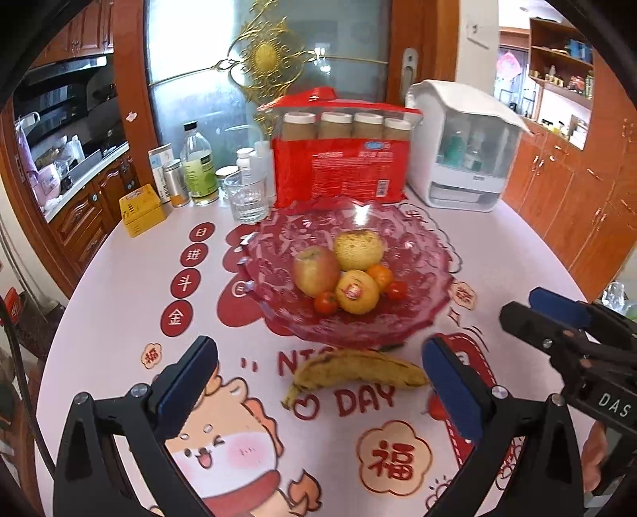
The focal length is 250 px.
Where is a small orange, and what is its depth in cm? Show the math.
Location: (383, 277)
Edge pixels: (373, 265), (388, 284)
Size in pixels = √((388 - 373)² + (284 - 265)²) = 24 px
Real size ≈ 3.3 cm
Distance from the camera = focal length · real size / size in pixels = 250 · 3.3 / 24 = 34.4 cm
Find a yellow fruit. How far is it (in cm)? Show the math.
Location: (357, 248)
Edge pixels: (351, 230), (367, 268)
Size in pixels = √((367 - 351)² + (268 - 230)²) = 41 px
Real size ≈ 5.8 cm
Distance from the camera = focal length · real size / size in pixels = 250 · 5.8 / 41 = 35.4 cm
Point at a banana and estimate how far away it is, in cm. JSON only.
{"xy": [343, 365], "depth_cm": 23.7}
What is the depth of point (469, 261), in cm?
39.9
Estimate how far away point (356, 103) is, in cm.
37.7
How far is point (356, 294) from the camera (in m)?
0.282
